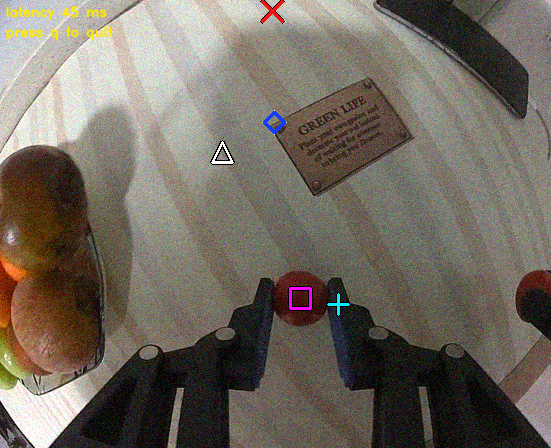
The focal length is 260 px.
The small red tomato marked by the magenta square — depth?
Approximately 10.9 centimeters.
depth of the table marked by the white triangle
Approximately 14.8 centimeters.
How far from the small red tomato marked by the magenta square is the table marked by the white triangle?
Approximately 9.6 centimeters.
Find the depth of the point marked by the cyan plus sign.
Approximately 9.5 centimeters.
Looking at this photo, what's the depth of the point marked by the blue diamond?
Approximately 14.6 centimeters.
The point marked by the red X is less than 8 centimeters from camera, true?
No.
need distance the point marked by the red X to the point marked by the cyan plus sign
Approximately 20.1 centimeters.
